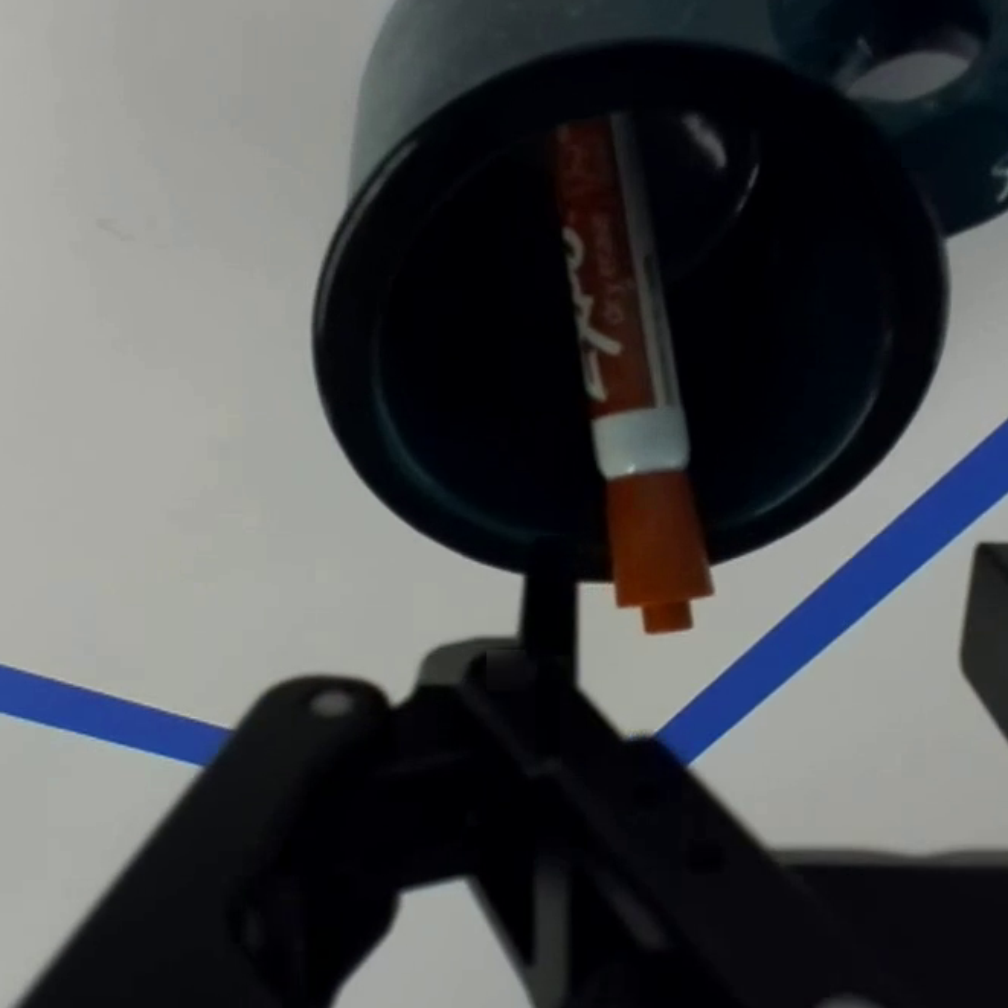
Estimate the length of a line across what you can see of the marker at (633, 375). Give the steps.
Real size ≈ 1.6 cm
Edges: (585, 384), (675, 369)
Apparent size = √((675 - 585)² + (384 - 369)²) = 91 px
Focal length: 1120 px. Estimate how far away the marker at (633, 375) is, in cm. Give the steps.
Depth = focal length · real size / apparent size = 1120 · 1.6 / 91 = 19.7 cm
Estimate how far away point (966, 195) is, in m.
0.18
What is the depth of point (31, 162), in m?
0.24
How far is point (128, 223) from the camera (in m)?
0.25
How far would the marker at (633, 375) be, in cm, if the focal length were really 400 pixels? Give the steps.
Depth = focal length · real size / apparent size = 400 · 1.6 / 91 = 7.0 cm
